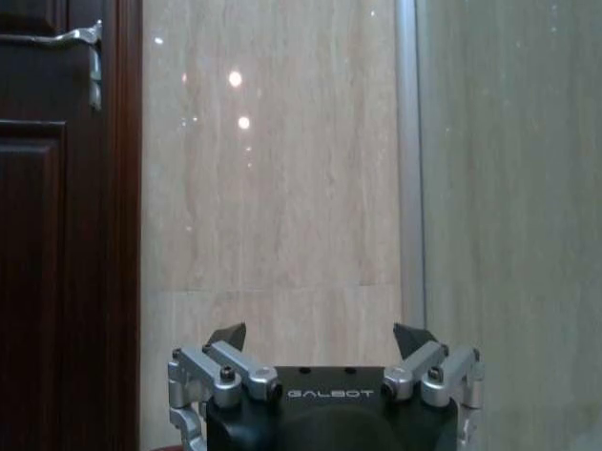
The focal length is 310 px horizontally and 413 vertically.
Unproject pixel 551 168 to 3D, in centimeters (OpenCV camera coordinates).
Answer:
(28.8, -4.9, 34.4)

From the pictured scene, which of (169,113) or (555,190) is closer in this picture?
(555,190)

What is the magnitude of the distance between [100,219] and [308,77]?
50.0 centimetres

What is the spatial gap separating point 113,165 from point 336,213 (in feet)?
1.401

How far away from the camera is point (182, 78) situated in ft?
1.985

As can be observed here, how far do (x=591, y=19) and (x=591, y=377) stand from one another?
0.269 metres

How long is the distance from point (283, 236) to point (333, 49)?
1.044 feet

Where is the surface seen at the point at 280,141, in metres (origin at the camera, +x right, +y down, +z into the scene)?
(-0.039, -0.128, 0.624)

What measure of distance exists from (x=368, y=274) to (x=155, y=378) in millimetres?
435

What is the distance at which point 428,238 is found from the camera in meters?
0.600

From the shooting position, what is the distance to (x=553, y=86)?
34.4 cm

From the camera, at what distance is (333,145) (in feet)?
2.098

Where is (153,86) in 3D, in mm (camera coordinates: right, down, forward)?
(-286, -203, 597)

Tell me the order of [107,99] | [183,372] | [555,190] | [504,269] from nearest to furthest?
[183,372]
[555,190]
[504,269]
[107,99]

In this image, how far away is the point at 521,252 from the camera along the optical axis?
0.382 m

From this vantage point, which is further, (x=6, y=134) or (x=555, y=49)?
(x=6, y=134)

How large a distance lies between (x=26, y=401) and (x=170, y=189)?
1.484 ft

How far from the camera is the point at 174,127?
598 millimetres

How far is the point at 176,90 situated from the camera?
0.602 m

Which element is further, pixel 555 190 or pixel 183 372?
pixel 555 190

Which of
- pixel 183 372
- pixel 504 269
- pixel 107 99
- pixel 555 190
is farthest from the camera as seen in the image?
pixel 107 99

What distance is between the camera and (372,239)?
637mm

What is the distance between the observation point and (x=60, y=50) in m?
0.667
